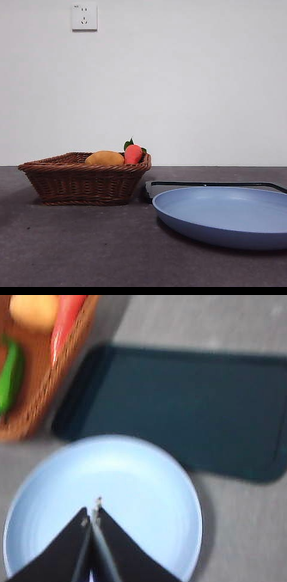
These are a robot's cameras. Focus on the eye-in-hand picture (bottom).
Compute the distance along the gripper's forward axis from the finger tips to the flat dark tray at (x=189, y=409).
0.318 metres

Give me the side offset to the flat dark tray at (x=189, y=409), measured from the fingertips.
0.110 metres right

